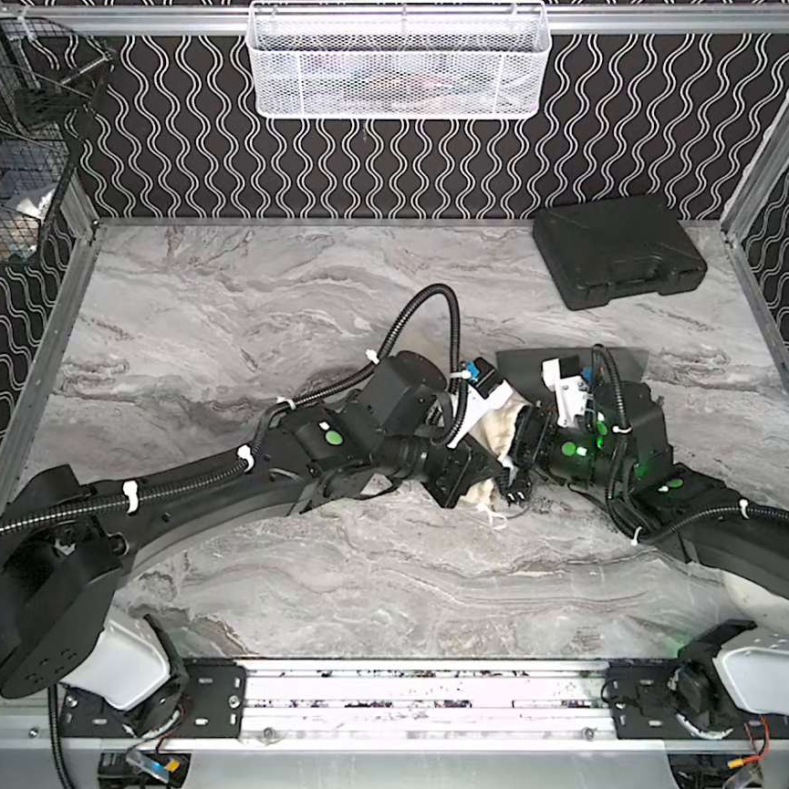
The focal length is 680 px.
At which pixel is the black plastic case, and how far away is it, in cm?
(600, 250), 111.9 cm
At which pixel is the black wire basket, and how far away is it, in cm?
(14, 85), 97.9 cm
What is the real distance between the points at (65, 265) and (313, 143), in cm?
49.9
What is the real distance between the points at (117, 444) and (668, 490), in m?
0.718
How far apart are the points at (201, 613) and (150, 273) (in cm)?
56.7
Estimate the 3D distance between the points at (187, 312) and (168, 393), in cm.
15.7
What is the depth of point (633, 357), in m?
0.986
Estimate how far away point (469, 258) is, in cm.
118.7
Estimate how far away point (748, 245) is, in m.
1.251
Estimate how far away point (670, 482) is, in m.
0.677
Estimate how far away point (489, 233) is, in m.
1.218
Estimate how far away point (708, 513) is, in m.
0.604
